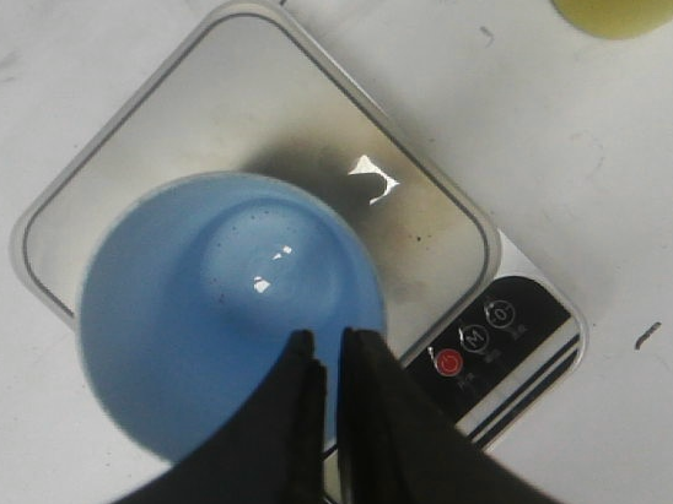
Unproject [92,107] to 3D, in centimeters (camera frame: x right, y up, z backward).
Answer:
(-10.2, 6.1, -25.3)

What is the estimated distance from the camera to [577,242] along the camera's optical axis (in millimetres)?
253

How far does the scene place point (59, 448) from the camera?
0.27 metres

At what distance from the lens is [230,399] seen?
17.8 centimetres

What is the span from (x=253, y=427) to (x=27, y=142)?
0.733ft

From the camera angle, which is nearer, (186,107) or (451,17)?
(186,107)

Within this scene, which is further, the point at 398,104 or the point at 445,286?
the point at 398,104

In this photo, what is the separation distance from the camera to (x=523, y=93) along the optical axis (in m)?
0.25

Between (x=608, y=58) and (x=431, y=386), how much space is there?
0.15 meters

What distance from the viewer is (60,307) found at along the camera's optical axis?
0.23 metres

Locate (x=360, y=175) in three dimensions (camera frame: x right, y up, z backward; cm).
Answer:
(0.9, 2.8, -21.9)

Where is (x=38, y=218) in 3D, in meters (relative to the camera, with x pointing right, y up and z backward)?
(-0.109, 0.012, -0.222)

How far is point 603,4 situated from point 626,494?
201 mm

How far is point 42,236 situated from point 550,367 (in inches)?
7.91

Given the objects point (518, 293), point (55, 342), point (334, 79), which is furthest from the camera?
point (55, 342)

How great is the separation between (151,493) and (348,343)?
0.191 ft

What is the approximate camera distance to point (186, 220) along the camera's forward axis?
0.18 m

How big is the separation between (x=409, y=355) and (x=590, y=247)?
0.303 ft

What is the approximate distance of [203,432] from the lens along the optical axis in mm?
158

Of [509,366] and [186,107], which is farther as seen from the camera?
[509,366]

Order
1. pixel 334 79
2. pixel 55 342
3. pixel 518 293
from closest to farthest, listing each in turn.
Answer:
pixel 334 79 < pixel 518 293 < pixel 55 342

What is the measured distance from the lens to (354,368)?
0.352 feet

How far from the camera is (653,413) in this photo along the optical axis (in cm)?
25.9
